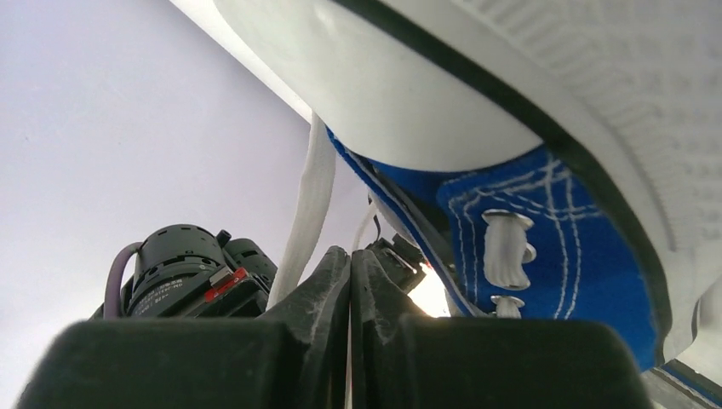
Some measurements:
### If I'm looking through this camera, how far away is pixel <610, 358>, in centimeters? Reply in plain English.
Seen from the camera, pixel <610, 358> lies at a depth of 3.1 cm.

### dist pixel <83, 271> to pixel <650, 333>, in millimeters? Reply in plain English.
Measured point to point, pixel <83, 271> and pixel <650, 333> are 785 mm apart.

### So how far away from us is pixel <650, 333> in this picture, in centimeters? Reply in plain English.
The z-distance from the camera to pixel <650, 333> is 10.1 cm.

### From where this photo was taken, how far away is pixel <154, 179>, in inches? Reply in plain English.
The camera sees pixel <154, 179> at a depth of 25.1 in.

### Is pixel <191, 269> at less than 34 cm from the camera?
Yes.

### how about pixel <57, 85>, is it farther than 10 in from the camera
Yes.

